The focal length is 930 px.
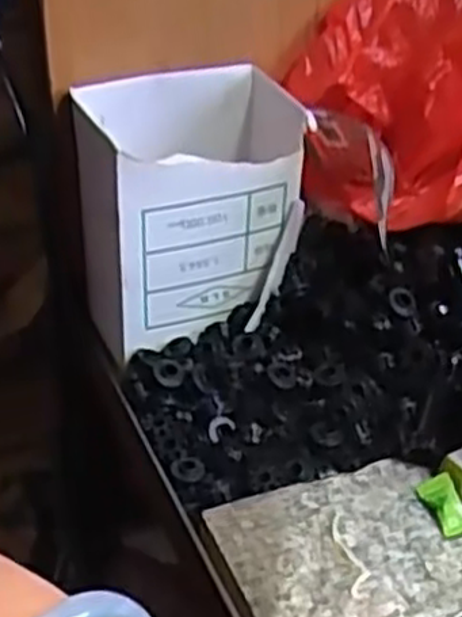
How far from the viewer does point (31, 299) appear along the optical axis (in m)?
1.099

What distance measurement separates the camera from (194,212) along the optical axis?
1.787ft

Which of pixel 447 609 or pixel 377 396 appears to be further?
pixel 377 396

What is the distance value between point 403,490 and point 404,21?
296mm

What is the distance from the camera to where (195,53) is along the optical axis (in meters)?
0.631

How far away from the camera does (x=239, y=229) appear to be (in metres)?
0.565

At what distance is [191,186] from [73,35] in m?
0.137

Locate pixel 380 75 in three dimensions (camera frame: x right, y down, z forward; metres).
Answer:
(0.092, -0.142, 0.591)

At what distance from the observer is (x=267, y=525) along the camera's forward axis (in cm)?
46.4

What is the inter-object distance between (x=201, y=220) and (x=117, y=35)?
0.135 m

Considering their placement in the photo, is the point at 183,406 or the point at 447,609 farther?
the point at 183,406

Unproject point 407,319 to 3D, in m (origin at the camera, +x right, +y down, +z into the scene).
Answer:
(0.103, 0.007, 0.544)

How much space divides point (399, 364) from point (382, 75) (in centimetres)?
18.1

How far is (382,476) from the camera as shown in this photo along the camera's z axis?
500 mm

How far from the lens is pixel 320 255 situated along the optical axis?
584 mm

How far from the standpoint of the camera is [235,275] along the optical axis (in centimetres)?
58.1

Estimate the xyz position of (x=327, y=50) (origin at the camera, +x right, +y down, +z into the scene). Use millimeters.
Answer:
(60, -159, 602)

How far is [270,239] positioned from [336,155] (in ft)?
0.295

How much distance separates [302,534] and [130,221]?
7.82 inches

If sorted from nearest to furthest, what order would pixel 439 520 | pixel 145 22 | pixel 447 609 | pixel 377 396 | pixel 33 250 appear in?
1. pixel 447 609
2. pixel 439 520
3. pixel 377 396
4. pixel 145 22
5. pixel 33 250

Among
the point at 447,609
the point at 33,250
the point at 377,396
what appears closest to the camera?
the point at 447,609

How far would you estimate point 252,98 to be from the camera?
59.6 centimetres

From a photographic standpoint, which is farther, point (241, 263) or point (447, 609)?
point (241, 263)
